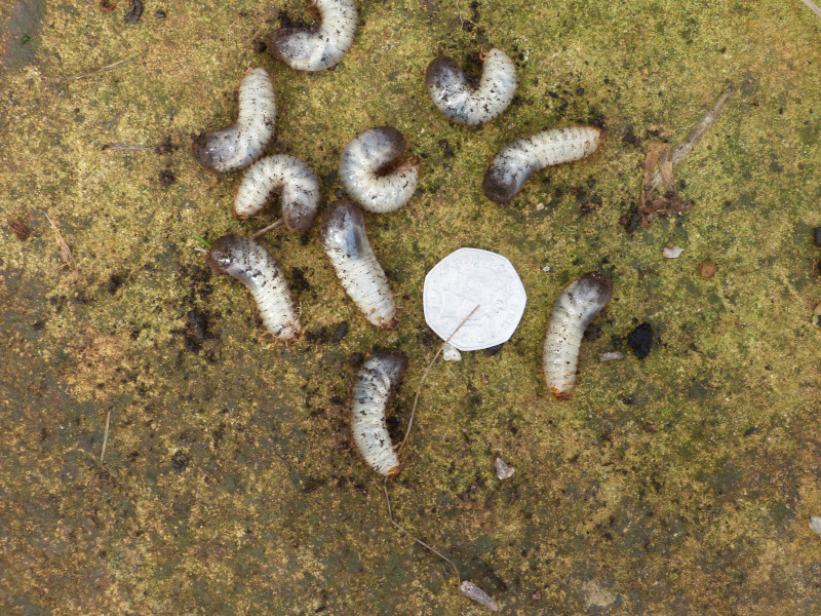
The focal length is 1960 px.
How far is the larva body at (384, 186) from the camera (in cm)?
51.5
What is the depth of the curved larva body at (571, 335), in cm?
51.1
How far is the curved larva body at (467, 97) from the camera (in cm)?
51.8
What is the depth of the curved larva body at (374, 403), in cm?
50.7
